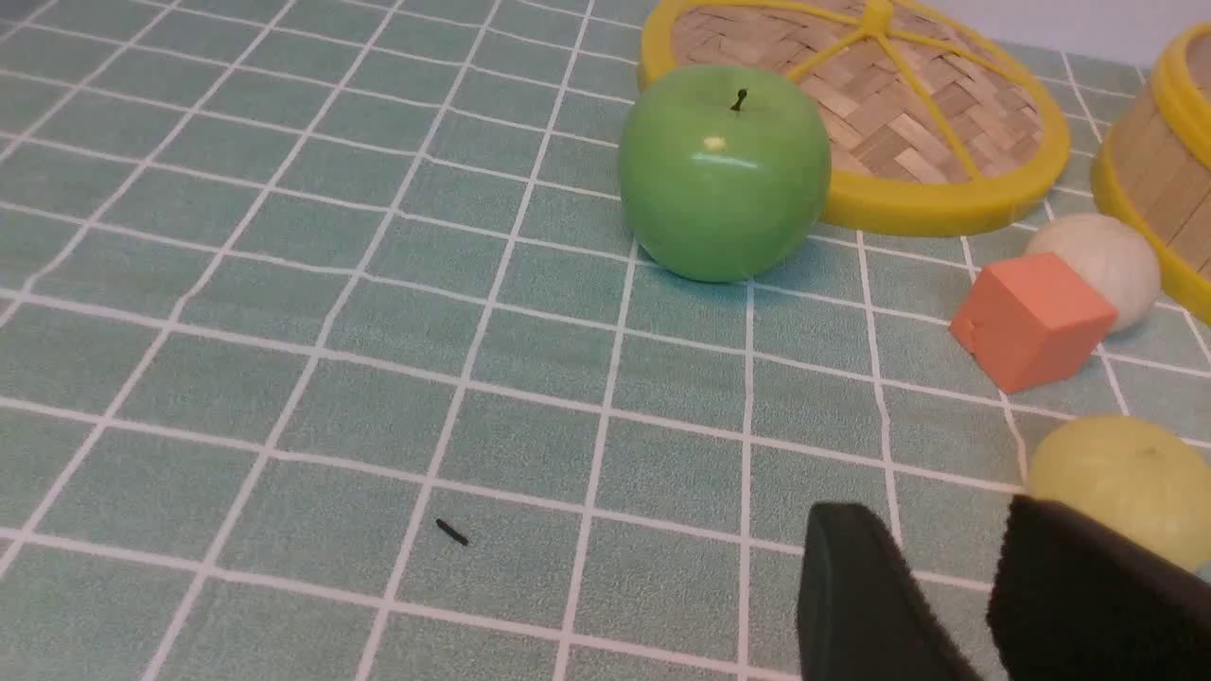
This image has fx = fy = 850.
Select the object that is smaller in real life: the glossy green apple or the orange cube located at column 1032, row 323.
=> the orange cube
Relative position in the image: is the orange cube located at column 1032, row 323 right or left of the glossy green apple?
=> right
Considering only the vertical axis of the image, is the glossy green apple down or up from the orange cube located at column 1032, row 323?
=> up
